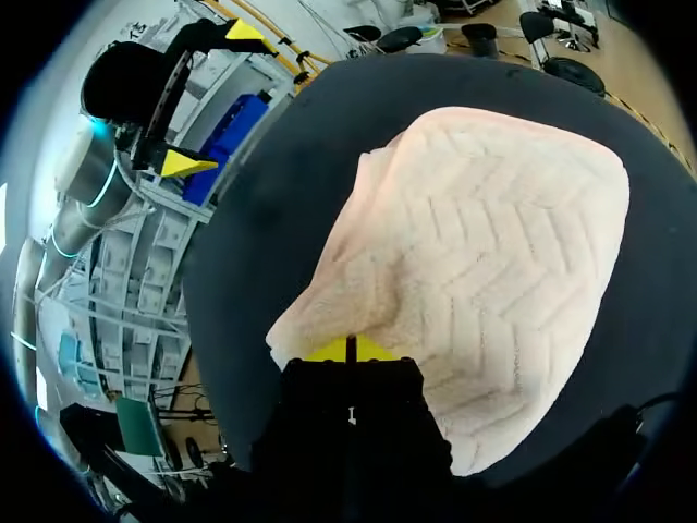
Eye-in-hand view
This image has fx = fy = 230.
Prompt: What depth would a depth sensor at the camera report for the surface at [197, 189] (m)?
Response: 1.47 m

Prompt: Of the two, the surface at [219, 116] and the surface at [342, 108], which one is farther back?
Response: the surface at [219, 116]

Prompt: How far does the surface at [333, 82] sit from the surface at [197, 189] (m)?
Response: 1.67 m

